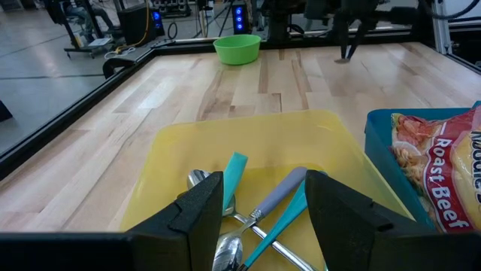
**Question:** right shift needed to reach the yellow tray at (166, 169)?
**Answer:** No.

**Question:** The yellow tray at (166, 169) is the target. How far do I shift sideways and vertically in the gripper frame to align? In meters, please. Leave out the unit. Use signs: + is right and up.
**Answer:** -0.088, -0.059

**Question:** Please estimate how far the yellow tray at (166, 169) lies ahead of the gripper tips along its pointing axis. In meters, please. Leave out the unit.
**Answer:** 0.123

